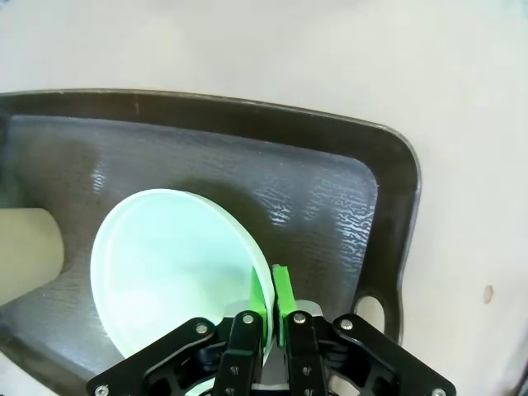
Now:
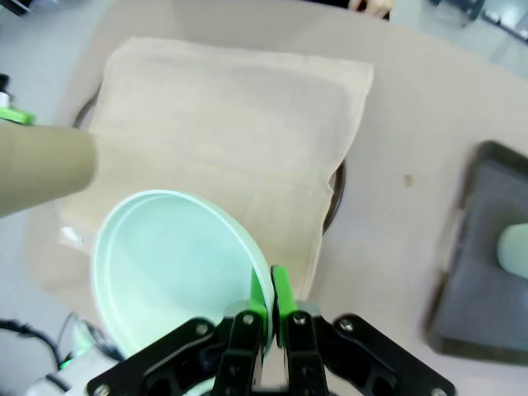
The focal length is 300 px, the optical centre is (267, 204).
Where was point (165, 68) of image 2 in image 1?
[51, 117]
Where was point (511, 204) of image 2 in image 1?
out of view
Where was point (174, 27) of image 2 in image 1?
[64, 36]
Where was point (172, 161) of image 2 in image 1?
[92, 290]
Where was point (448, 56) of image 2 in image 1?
out of view
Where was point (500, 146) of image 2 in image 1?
out of view
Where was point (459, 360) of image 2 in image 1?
out of view
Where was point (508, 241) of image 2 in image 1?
out of view
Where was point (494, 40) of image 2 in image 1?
out of view
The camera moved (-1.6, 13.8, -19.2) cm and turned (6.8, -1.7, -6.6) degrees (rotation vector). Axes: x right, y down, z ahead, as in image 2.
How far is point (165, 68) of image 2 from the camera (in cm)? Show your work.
Same point in image 1: (51, 117)
Lens distortion: too large to triangulate
Depth ≈ 40.9 cm
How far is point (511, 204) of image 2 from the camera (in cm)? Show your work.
Same point in image 1: out of view, so can't triangulate
Depth ≈ 32.4 cm
